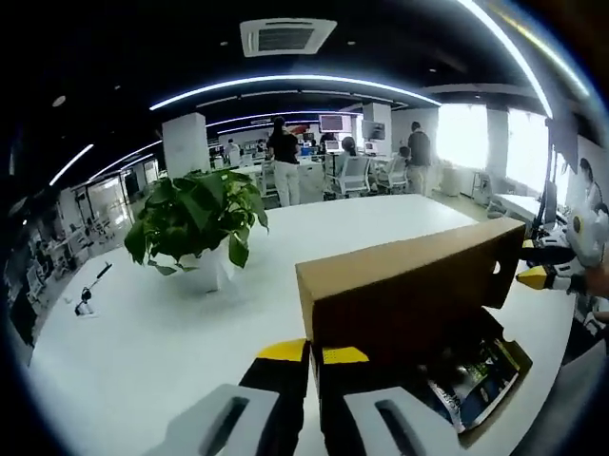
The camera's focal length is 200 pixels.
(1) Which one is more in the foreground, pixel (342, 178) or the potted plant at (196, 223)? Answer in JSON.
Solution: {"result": "potted plant at (196, 223)"}
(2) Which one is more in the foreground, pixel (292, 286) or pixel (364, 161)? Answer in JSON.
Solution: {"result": "pixel (292, 286)"}
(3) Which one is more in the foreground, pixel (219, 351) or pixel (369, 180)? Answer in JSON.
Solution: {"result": "pixel (219, 351)"}
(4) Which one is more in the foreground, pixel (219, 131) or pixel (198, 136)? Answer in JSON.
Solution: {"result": "pixel (198, 136)"}
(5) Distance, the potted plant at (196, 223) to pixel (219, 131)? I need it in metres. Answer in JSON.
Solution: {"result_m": 6.38}
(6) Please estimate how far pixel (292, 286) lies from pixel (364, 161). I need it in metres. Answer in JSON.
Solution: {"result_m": 2.48}
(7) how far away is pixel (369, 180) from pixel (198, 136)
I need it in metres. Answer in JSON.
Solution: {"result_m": 4.25}
